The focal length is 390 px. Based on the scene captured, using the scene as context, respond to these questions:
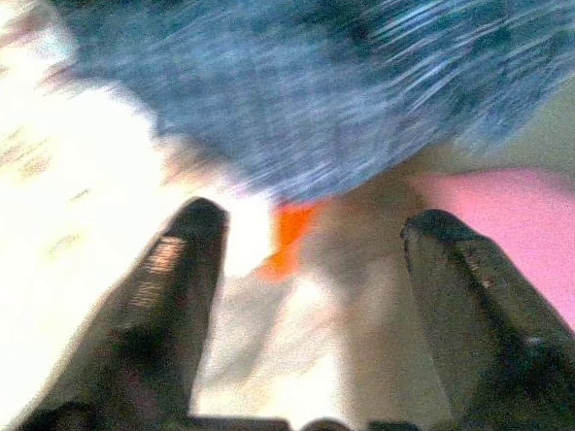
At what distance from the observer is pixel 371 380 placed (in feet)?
2.739

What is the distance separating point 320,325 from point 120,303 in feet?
2.874

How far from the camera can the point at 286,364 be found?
84.2 cm

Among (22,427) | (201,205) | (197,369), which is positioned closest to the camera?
(22,427)

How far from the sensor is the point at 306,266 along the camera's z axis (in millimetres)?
999

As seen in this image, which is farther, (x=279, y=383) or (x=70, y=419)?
(x=279, y=383)

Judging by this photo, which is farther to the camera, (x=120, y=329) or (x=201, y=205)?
(x=201, y=205)

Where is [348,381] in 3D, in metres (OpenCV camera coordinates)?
(0.126, 0.346, 0.831)

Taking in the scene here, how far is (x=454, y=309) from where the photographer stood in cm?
7.2

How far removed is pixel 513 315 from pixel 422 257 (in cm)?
2.9

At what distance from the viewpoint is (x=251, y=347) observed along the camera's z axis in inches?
33.74

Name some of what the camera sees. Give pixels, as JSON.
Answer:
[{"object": "plaid cloth", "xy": [292, 83]}]

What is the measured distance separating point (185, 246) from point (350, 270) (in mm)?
950

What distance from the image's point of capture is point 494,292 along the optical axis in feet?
0.211

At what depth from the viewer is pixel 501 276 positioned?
6.8cm

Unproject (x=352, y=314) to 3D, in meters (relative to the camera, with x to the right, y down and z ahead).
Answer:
(0.148, 0.227, 0.923)

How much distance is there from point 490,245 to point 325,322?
0.863 meters

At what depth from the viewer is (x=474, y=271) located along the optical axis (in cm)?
6.9
